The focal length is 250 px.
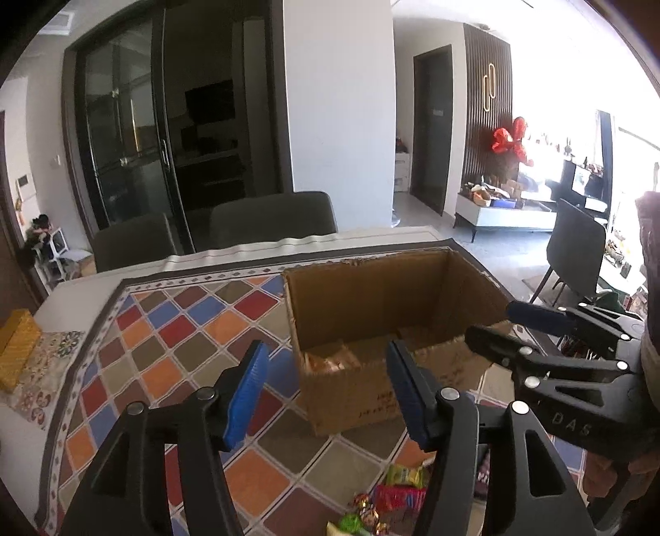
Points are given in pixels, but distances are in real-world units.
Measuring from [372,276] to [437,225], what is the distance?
100.12 inches

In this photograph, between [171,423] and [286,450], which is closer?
[171,423]

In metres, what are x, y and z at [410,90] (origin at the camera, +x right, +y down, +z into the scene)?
(1.129, -2.566, 2.588)

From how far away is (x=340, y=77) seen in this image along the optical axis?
1.008 m

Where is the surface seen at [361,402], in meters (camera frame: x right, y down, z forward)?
(0.032, 0.112, 0.214)

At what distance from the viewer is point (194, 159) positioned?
108.45 inches

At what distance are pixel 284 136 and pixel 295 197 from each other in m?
0.696

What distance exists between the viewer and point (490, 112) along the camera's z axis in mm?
1721

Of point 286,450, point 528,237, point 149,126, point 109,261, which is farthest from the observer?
point 528,237

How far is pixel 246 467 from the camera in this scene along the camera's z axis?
229 millimetres

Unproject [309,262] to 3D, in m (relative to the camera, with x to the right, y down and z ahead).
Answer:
(-0.041, -0.042, 0.590)

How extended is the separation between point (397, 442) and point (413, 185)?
367.8 cm

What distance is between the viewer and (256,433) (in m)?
0.268

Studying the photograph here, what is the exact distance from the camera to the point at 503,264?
185.9cm

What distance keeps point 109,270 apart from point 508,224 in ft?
9.988

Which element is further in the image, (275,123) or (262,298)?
(275,123)

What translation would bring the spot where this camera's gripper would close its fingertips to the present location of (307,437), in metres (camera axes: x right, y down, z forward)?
(-0.024, 0.156, 0.136)

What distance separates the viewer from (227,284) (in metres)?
0.533

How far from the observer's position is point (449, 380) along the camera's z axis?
23.6 centimetres

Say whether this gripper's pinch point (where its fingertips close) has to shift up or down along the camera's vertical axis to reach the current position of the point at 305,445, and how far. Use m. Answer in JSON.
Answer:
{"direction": "down", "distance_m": 0.162}

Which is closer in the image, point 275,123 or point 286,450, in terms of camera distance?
point 286,450

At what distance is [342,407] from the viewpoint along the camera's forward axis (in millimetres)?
213

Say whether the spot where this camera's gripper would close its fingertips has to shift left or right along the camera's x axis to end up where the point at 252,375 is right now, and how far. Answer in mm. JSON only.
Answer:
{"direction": "left", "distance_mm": 30}

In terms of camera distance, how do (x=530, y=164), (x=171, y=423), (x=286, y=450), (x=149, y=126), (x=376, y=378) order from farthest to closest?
(x=530, y=164), (x=149, y=126), (x=286, y=450), (x=376, y=378), (x=171, y=423)

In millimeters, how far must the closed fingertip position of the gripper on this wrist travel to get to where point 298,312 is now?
193

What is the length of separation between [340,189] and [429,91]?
8.442 ft

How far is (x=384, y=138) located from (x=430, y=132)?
2203 millimetres
